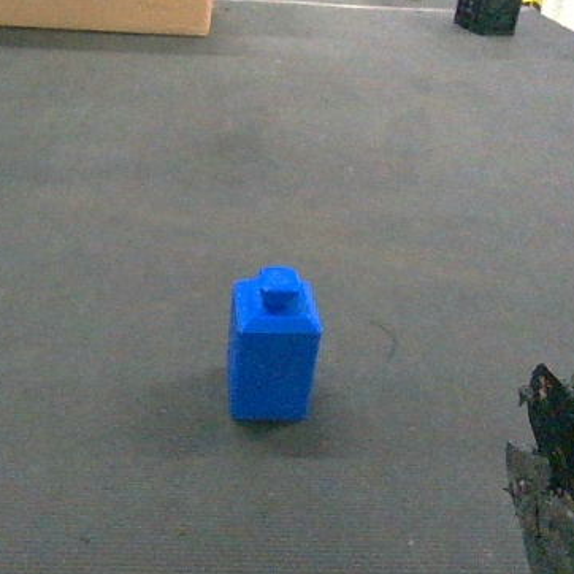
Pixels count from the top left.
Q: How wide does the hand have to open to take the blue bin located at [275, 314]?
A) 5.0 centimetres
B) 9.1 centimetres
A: A)
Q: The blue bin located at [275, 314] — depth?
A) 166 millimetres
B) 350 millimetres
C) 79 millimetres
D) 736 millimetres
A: B)
